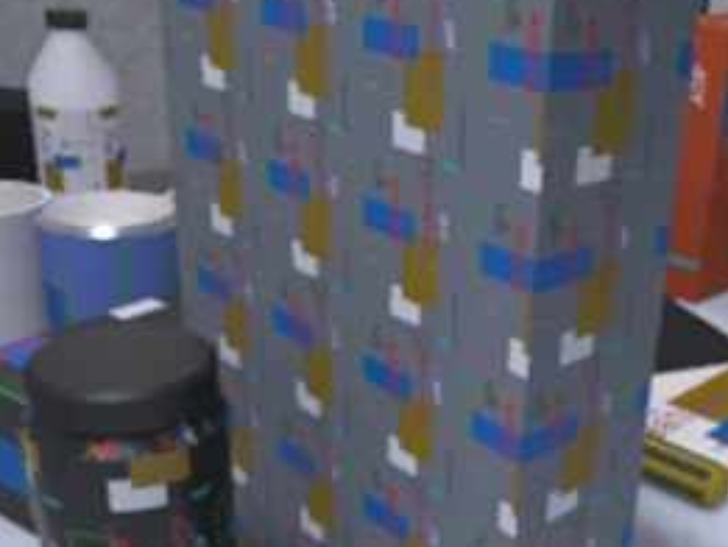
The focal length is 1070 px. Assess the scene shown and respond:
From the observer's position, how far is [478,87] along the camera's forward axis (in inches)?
10.80

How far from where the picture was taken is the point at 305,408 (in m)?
0.375

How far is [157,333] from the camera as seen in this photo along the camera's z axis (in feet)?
1.204

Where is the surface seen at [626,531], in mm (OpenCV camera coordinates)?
(85, 84, 335)

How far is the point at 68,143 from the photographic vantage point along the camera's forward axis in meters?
0.885

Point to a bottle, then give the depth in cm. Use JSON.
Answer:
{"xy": [76, 113], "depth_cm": 87.8}

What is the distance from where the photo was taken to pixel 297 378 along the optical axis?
14.78 inches

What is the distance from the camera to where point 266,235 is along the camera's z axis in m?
0.371

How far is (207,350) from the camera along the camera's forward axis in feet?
1.162

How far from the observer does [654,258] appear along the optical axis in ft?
0.989
